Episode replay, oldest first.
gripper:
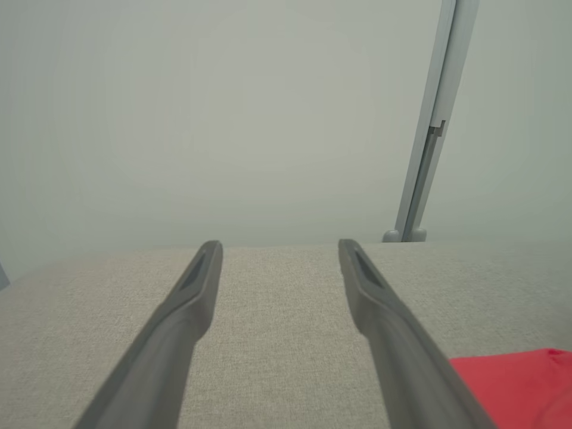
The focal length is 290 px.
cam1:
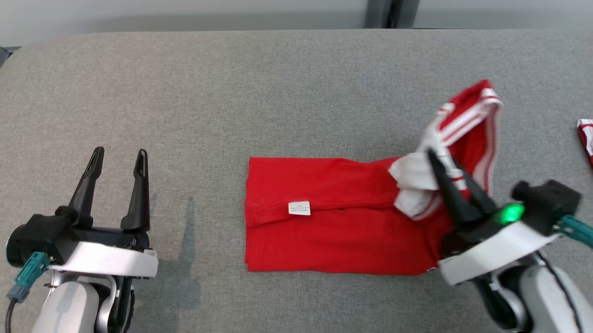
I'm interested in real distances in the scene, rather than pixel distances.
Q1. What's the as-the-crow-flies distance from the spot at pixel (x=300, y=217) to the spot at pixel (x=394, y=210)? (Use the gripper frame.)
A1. ~23.3 centimeters

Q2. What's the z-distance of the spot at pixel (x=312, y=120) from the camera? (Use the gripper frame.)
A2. ~59.4 centimeters

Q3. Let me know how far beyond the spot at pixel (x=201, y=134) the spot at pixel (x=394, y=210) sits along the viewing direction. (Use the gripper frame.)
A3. ~13.3 centimeters

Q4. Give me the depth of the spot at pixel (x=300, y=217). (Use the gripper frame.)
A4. ~67.8 centimeters

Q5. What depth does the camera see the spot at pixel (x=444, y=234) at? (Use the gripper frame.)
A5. ~75.6 centimeters

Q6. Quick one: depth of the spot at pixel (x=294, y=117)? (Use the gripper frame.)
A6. ~58.8 centimeters

